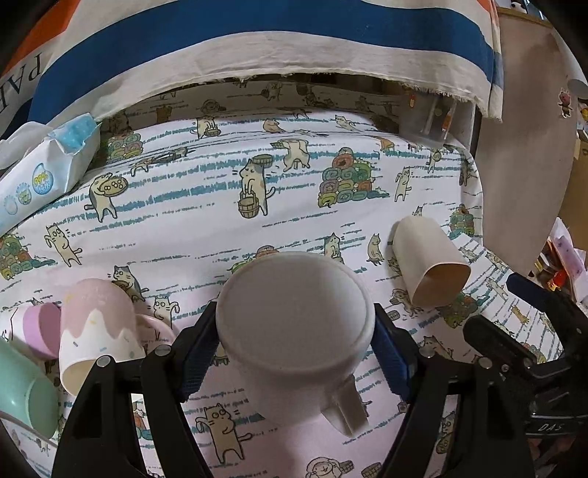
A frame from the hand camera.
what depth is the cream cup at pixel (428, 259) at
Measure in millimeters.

201 millimeters

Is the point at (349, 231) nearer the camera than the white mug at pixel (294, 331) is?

no

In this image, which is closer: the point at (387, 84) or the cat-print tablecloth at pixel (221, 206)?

the cat-print tablecloth at pixel (221, 206)

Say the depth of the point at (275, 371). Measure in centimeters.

7.5 centimeters

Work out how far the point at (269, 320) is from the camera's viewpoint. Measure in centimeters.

9.0 centimeters

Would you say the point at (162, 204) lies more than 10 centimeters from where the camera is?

yes

